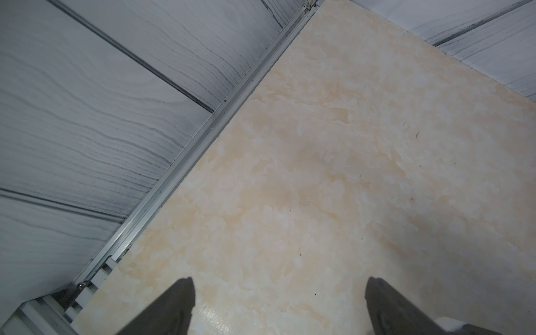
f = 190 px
The straight-line distance between the gripper tips and the metal rail located at 203,136 is 28 cm.
